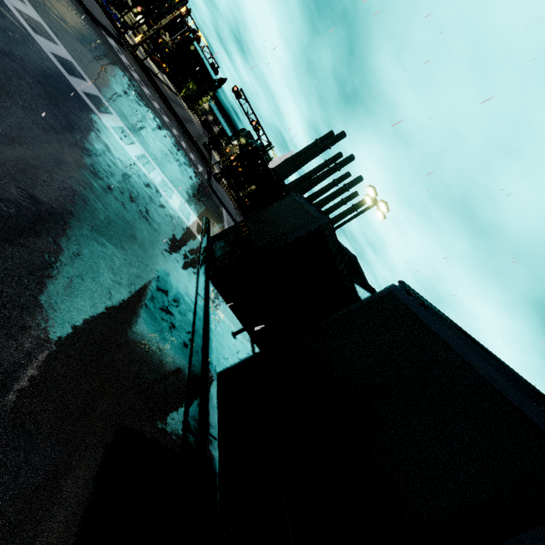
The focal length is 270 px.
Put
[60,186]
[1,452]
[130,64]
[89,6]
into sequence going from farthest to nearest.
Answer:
1. [130,64]
2. [89,6]
3. [60,186]
4. [1,452]

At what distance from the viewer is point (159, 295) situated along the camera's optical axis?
7.28m

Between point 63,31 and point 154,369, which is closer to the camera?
point 154,369

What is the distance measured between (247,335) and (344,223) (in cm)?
1059

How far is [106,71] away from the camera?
16125 millimetres

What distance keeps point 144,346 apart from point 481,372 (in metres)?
5.55

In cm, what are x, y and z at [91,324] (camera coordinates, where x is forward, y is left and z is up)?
(470, 312, -90)

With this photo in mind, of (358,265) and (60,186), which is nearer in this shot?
(60,186)

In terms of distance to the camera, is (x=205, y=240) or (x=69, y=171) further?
(x=205, y=240)

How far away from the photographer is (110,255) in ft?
20.7

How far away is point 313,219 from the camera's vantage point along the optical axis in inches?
232

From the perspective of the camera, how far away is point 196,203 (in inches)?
711

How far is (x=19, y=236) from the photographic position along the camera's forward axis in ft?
14.4

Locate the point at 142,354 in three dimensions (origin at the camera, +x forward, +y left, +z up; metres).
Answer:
(5.43, 2.59, -1.64)

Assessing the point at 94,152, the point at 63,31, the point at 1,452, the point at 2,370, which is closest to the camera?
the point at 1,452

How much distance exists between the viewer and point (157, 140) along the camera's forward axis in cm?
1839

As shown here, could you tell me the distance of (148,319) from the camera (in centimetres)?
625

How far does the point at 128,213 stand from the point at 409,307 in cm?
821

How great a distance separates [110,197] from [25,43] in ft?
19.8

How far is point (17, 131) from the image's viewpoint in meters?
5.82

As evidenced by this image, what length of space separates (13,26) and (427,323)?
546 inches

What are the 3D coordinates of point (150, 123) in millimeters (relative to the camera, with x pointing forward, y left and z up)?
(19328, 8667, 10540)

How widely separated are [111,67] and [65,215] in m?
18.7
